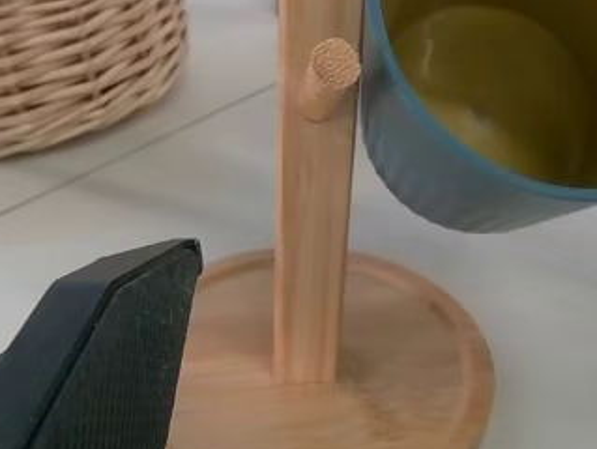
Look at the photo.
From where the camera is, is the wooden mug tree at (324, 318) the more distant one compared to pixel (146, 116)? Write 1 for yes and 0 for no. 0
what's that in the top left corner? it's a light brown woven wicker basket, only partly in view.
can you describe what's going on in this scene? a wooden stand with a round base and a peg sits on a pale surface, with a blue-grey cup beside its post. part of a woven item shows in the background, and a dark gripper finger reaches in from the edge.
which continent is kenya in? africa
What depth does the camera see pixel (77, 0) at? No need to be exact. The depth is 35 centimetres.
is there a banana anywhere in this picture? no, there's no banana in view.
